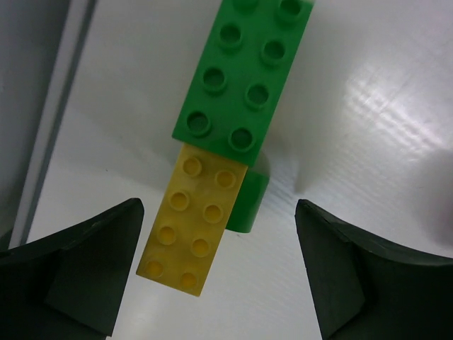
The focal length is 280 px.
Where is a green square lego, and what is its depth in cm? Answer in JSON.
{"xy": [250, 49], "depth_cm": 9.5}
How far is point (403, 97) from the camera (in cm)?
12.3
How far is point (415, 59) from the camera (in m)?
0.115
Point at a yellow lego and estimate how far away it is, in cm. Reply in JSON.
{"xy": [205, 183], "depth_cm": 12.4}
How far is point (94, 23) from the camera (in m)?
0.132
